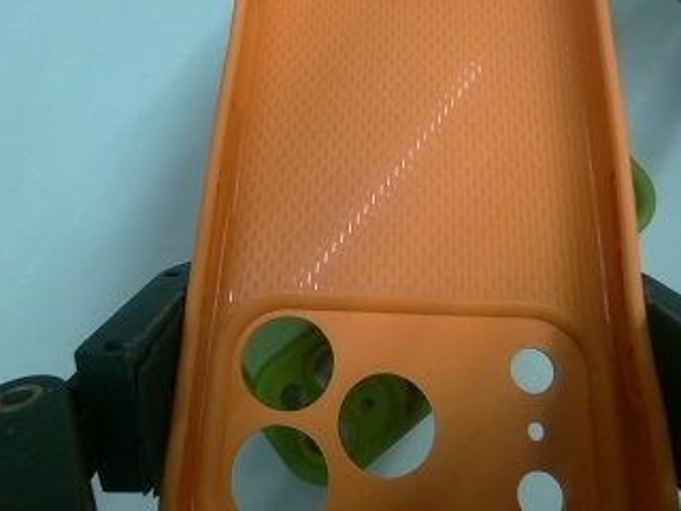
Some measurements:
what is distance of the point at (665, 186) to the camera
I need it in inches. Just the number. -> 6.5
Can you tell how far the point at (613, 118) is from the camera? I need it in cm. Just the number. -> 7.8
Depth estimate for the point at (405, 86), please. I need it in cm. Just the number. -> 8.9
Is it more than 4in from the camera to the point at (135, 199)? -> yep
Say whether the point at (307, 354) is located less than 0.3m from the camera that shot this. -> yep
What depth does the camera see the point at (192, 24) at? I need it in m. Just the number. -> 0.178
